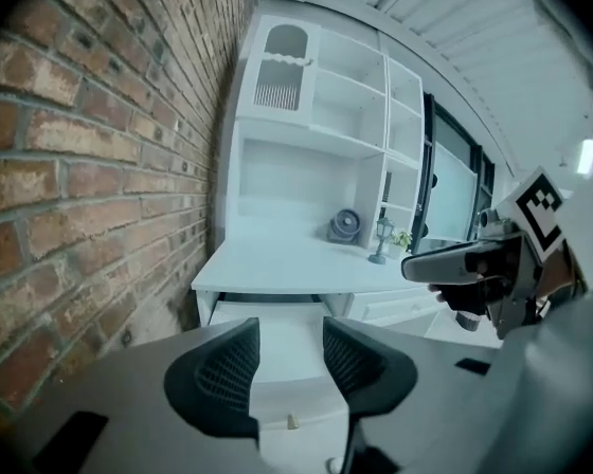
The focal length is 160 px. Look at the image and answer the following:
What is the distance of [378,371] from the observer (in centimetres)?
4.8

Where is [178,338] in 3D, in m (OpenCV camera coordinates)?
(-0.060, 0.052, 0.062)

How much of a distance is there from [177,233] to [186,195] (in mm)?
143

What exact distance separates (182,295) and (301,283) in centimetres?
44.2

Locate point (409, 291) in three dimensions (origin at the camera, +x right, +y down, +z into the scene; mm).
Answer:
(370, 177, 453)

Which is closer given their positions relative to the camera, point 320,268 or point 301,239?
point 320,268

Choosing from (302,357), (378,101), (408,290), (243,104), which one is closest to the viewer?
(302,357)

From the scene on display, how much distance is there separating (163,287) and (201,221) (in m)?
0.38

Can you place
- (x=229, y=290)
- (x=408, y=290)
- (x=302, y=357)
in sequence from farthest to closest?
(x=408, y=290) → (x=302, y=357) → (x=229, y=290)

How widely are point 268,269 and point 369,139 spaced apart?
0.88 m

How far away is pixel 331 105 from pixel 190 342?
1.17m

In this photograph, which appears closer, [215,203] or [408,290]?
[408,290]

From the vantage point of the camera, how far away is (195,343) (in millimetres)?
59

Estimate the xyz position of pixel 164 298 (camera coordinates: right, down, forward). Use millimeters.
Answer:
(-375, 177, 360)

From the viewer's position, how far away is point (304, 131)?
24.72 inches

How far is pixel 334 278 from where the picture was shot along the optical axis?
43.5 centimetres

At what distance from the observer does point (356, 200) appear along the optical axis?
0.93 meters

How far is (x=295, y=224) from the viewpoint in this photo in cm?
92.5

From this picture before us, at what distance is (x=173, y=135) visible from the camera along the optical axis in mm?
329

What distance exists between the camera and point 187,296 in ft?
1.74

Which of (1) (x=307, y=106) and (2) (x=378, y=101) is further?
(2) (x=378, y=101)

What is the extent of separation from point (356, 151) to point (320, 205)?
0.39 meters

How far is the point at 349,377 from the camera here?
0.211ft
